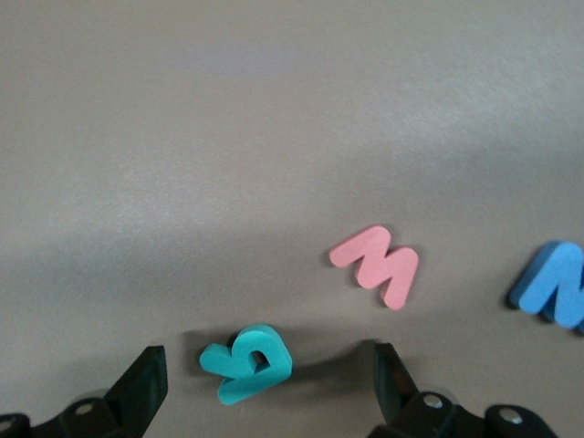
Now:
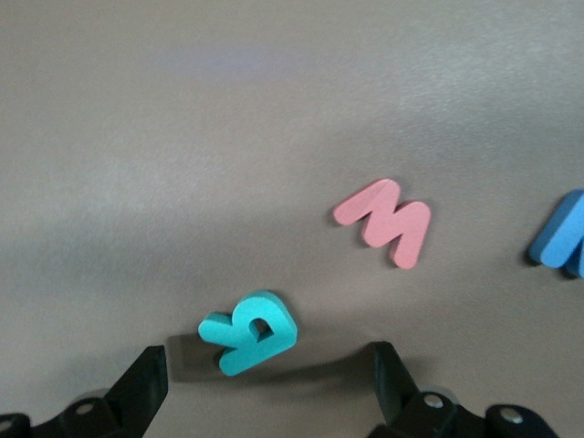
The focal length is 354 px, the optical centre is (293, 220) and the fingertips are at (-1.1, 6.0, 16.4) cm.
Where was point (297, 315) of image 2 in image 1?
[292, 348]
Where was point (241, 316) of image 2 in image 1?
[240, 348]
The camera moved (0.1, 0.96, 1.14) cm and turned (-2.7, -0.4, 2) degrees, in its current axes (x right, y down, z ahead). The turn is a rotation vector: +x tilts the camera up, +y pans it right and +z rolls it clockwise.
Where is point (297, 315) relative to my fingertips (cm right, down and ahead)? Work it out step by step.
Same point in image 1: (292, 348)
Lens distortion: small
Corrected for the turn = (292, 348) rotated by (2.7, 0.4, -2) degrees = (299, 329)
Disparity in y = 329 − 315 = 14 px
Pixels from centre = 329 − 220 = 109 px
Depth = (focal length × move down − pixels from centre × move ahead) ÷ disparity = (354 × 0.96 − 109 × 1.14) ÷ 14 = (339.84 − 124.26) ÷ 14 = 215.58 ÷ 14 = 15.4 cm
Right of the camera = (x − centre x) × depth ÷ focal length = (297 − 293) × 15.4 ÷ 354 = 0.2 cm
Down from the camera = (y − centre y) × depth ÷ focal length = (315 − 220) × 15.4 ÷ 354 = 4.1 cm
Offset = (right, down, depth) − fingertips = (0.2, 4.1, 15.4) − (-1.1, 6.0, 16.4) = (1.3, -1.9, -1.0) cm
Between the fingers? no
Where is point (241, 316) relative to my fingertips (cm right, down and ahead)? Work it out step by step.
Same point in image 1: (240, 348)
Lens distortion: small
Corrected for the turn = (240, 348) rotated by (2.7, 0.4, -2) degrees = (247, 331)
Disparity in y = 331 − 316 = 15 px
Pixels from centre = 331 − 220 = 111 px
Depth = (focal length × move down − pixels from centre × move ahead) ÷ disparity = (354 × 0.96 − 111 × 1.14) ÷ 15 = (339.84 − 126.54) ÷ 15 = 213.3 ÷ 15 = 14.2 cm
Right of the camera = (x − centre x) × depth ÷ focal length = (241 − 293) × 14.2 ÷ 354 = -2.1 cm
Down from the camera = (y − centre y) × depth ÷ focal length = (316 − 220) × 14.2 ÷ 354 = 3.9 cm
Offset = (right, down, depth) − fingertips = (-2.1, 3.9, 14.2) − (-1.1, 6.0, 16.4) = (-1.0, -2.1, -2.2) cm
Between the fingers? no
